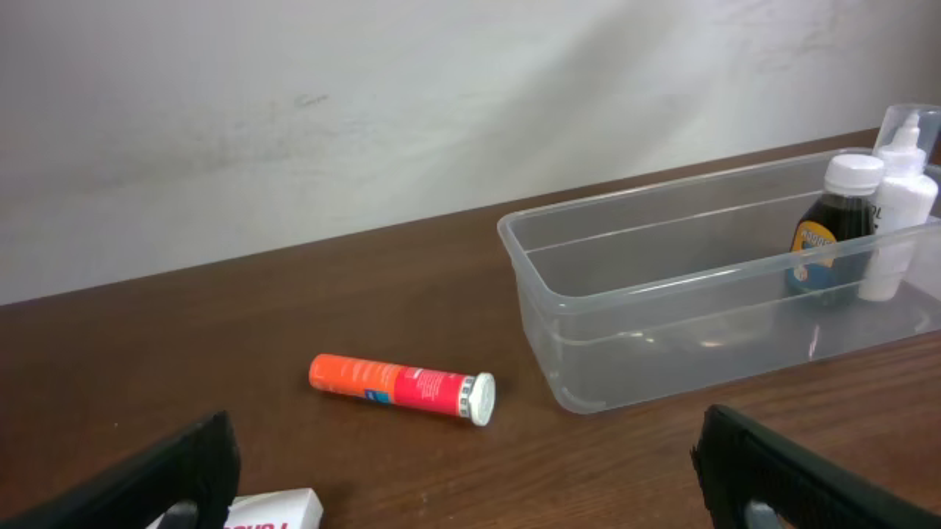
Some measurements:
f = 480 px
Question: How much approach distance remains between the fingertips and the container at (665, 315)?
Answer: About 16.0 centimetres along the axis.

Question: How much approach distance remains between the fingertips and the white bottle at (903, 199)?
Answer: About 24.0 centimetres along the axis.

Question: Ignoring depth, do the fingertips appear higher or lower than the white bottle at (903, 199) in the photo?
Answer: The fingertips are lower in the photo.

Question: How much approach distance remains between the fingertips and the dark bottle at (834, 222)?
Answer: About 25.2 centimetres along the axis.

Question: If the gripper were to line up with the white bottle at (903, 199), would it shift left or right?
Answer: I'm going with right.

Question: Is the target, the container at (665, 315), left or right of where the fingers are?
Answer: The container at (665, 315)? right.

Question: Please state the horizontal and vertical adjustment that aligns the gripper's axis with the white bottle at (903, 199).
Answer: Shift 29.6 centimetres right and 2.9 centimetres down.

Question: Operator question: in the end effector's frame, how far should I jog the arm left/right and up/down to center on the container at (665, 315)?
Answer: The gripper should go 11.1 centimetres right and 7.2 centimetres down.

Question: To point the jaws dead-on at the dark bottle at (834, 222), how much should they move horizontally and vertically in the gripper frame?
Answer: Shift 26.4 centimetres right and 5.1 centimetres down.

